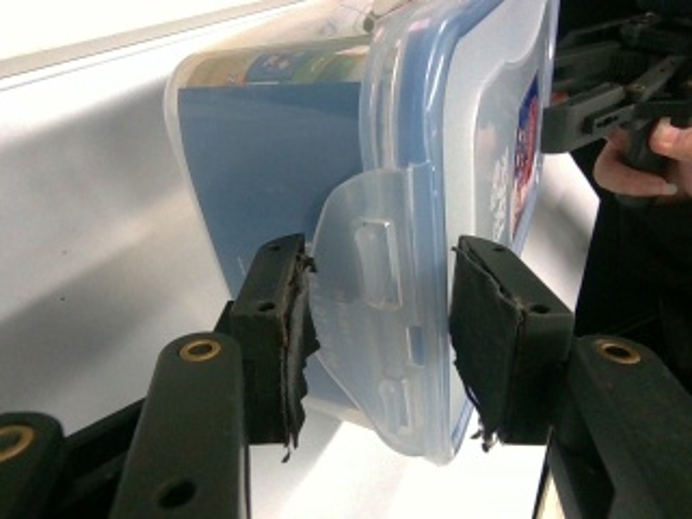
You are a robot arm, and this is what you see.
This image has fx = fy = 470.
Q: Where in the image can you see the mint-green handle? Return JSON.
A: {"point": null}
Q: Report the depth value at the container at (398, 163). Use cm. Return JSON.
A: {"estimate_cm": 8.7}
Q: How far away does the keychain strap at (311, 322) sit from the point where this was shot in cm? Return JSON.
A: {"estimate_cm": null}
